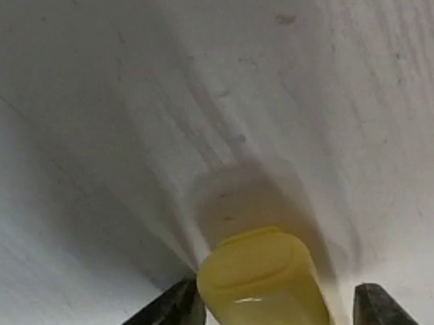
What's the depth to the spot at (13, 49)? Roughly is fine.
103 mm

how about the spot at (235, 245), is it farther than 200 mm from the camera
nope

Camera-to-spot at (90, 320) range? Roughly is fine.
153 mm

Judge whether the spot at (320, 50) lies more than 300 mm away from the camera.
nope

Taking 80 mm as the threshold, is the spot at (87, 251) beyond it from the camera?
yep

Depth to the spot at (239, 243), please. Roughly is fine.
133 mm

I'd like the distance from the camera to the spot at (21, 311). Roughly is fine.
147 mm

